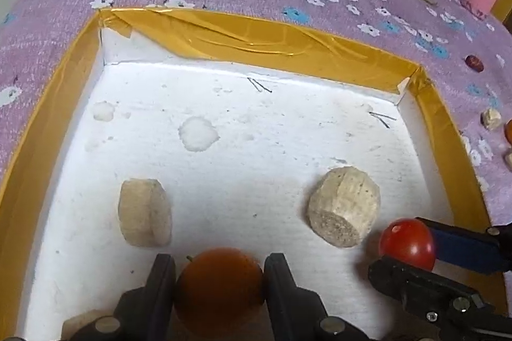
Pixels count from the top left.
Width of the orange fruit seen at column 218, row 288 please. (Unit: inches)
Close to 1.3 inches.
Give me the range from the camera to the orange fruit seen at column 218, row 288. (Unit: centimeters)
Around 10.2 centimeters.
